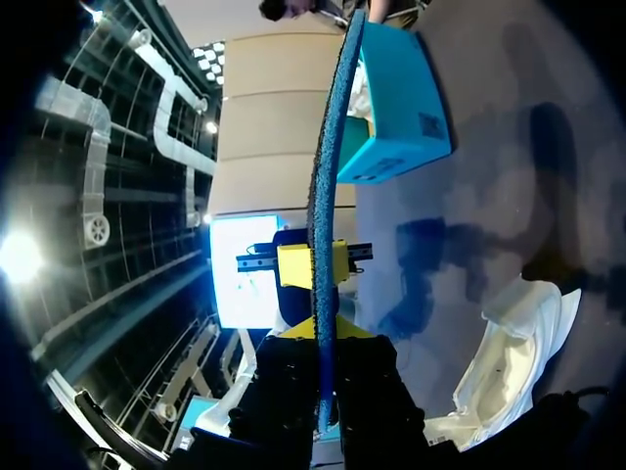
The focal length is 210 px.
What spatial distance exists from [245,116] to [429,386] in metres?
2.558

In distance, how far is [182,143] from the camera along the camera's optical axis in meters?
3.984

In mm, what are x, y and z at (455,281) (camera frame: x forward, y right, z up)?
(293, 214, -68)

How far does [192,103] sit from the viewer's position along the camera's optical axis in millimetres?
3912

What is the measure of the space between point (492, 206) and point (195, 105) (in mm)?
6770

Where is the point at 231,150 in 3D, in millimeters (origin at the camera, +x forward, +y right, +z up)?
(1901, -1035, 976)

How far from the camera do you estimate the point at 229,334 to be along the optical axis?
5862mm

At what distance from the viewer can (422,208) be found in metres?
0.386

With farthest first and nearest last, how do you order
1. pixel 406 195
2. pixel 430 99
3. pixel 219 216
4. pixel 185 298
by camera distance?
pixel 185 298
pixel 219 216
pixel 406 195
pixel 430 99

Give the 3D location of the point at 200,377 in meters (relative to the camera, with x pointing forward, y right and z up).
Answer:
(4.339, -3.864, -4.150)

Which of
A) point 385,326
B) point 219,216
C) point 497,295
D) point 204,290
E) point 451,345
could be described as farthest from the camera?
point 204,290

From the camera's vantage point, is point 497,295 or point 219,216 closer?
point 497,295

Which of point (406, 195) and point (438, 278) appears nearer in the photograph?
point (438, 278)

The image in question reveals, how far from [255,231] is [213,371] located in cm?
635.4

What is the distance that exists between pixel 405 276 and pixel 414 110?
370mm

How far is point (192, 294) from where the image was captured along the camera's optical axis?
4923 millimetres

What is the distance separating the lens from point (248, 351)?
7.544 ft

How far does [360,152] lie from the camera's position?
1.039 ft

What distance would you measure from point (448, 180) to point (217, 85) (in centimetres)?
677.3

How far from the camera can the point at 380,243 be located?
0.628 metres

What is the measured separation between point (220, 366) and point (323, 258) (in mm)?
7760

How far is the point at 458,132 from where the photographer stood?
0.244 metres
